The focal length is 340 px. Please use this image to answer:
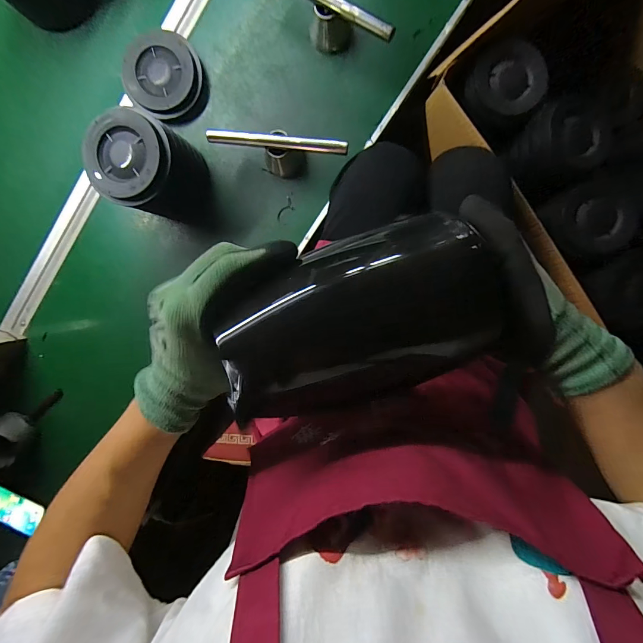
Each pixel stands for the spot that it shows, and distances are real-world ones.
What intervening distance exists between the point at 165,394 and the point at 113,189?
0.347 metres

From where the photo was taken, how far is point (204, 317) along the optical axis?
0.710 feet

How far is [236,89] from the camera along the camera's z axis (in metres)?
0.542

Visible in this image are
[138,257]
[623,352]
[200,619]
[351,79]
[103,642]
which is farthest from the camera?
[138,257]

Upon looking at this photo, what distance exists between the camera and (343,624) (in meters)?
0.164

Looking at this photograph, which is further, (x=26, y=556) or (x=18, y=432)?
(x=18, y=432)

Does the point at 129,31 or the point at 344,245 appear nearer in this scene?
the point at 344,245

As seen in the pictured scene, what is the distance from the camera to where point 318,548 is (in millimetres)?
194

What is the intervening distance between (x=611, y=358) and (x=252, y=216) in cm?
50.1

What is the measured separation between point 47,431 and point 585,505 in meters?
0.821

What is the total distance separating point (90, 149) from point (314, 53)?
35.7cm

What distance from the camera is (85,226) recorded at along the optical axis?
1.930 feet

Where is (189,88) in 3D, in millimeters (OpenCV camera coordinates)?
(-202, -358, 527)

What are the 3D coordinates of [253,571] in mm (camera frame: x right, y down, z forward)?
(-37, 136, 187)

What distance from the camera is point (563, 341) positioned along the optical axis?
0.803 feet

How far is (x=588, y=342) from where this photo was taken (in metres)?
0.241

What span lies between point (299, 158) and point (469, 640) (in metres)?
0.570

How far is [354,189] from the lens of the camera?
48.4 centimetres

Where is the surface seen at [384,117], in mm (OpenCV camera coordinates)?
(97, -313, 527)

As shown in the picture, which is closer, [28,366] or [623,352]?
[623,352]

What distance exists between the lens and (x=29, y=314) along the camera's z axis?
61.3 centimetres

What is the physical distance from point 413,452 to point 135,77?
645mm

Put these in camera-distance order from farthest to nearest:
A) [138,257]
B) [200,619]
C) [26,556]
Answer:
[138,257] → [26,556] → [200,619]
